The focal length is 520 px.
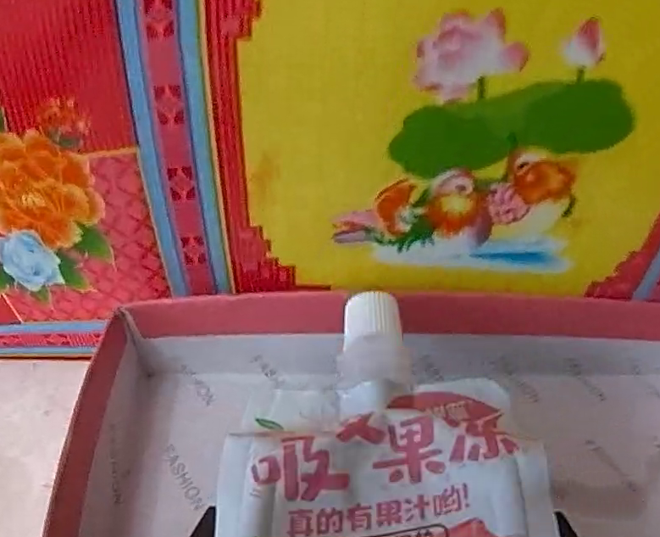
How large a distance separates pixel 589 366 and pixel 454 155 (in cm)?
9.4

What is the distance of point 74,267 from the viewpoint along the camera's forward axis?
14.5 cm

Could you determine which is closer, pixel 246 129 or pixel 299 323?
pixel 246 129

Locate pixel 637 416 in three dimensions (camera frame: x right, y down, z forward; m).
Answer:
(0.106, 0.047, 0.150)

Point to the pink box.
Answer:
(98, 413)

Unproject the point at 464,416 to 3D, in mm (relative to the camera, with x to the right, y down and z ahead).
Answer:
(30, 32, 108)

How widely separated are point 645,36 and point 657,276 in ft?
0.265

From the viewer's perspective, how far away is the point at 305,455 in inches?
3.93

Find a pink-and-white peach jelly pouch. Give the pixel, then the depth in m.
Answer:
(387,524), 0.088 m

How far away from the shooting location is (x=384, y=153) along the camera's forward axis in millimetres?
122

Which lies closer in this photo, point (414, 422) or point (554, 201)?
point (414, 422)

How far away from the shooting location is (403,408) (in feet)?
0.361

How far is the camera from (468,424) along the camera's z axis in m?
0.105

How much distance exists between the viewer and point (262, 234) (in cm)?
13.9

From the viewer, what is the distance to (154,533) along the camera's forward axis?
12.2cm

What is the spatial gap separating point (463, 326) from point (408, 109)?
0.071 metres

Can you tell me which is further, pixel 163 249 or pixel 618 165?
pixel 163 249

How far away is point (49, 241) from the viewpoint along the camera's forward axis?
0.137 m

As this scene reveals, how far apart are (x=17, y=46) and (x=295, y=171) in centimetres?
7.7
